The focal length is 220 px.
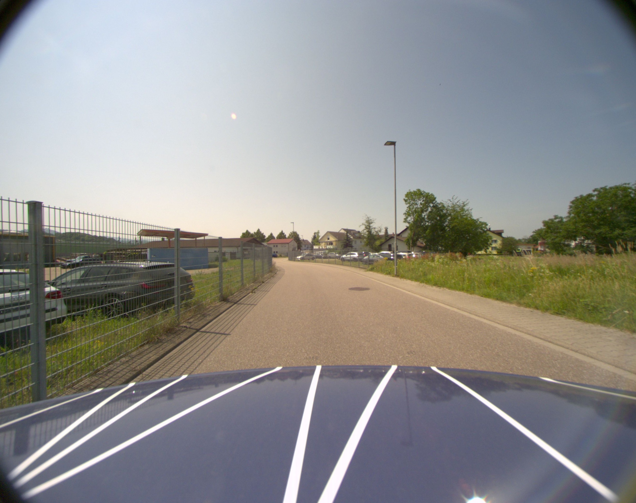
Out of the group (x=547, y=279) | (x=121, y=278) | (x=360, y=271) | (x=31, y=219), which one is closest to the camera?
(x=31, y=219)

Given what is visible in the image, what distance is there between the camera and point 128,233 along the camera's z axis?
3.49 m

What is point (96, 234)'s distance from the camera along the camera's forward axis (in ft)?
9.73

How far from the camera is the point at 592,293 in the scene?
15.7 feet

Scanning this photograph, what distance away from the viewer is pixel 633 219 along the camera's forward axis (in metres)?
30.8

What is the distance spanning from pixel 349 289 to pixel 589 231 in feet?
172

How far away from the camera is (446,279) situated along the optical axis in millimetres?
9222

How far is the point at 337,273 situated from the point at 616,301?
1404 centimetres

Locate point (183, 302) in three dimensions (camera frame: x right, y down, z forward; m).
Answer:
(-3.08, 1.10, 5.06)

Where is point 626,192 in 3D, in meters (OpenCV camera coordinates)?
(42.76, -8.57, 31.13)

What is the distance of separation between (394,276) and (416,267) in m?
1.31

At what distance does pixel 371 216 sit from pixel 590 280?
56.9 m

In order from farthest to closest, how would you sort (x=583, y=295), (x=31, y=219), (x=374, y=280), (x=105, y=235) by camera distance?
(x=374, y=280) → (x=583, y=295) → (x=105, y=235) → (x=31, y=219)

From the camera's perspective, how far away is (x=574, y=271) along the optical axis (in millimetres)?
6113

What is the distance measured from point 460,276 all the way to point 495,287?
5.37 feet

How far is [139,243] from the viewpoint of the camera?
3.72 m

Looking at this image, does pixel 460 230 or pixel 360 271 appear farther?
pixel 460 230

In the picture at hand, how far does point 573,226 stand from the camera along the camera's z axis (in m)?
34.5

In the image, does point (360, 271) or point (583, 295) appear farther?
point (360, 271)

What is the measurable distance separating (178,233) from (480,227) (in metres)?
64.5

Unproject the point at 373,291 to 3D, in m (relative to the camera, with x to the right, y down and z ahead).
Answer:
(2.24, 1.54, 9.22)

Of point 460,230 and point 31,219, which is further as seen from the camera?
point 460,230

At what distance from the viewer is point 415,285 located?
33.0 ft
